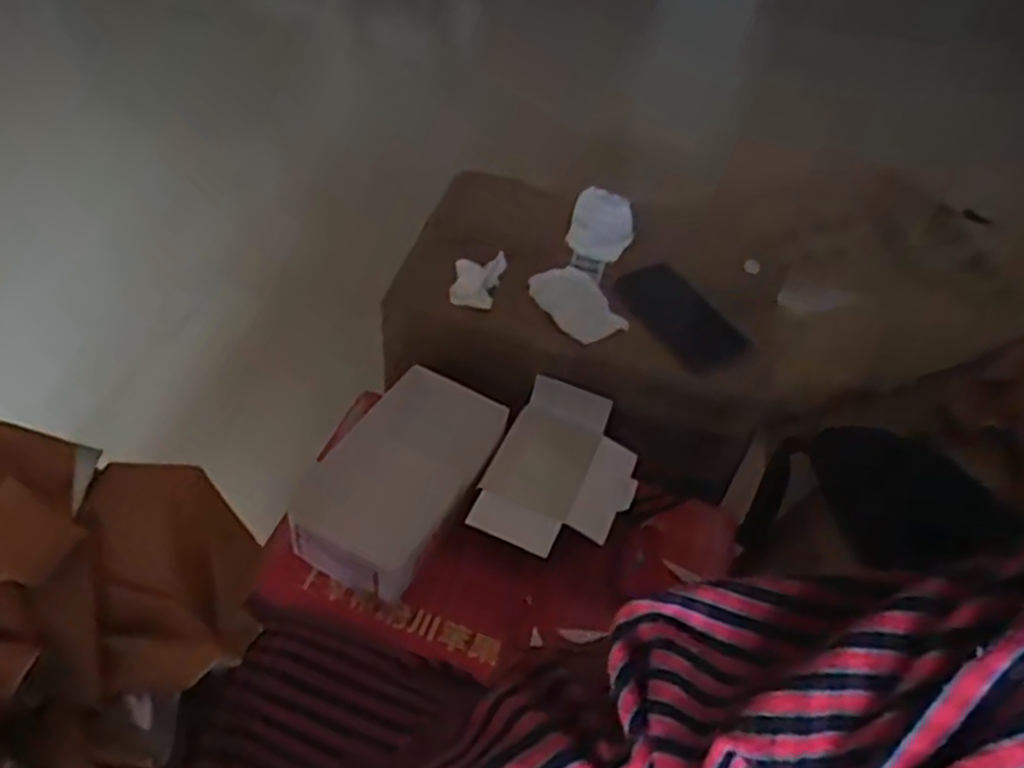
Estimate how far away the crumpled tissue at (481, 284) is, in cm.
89.5
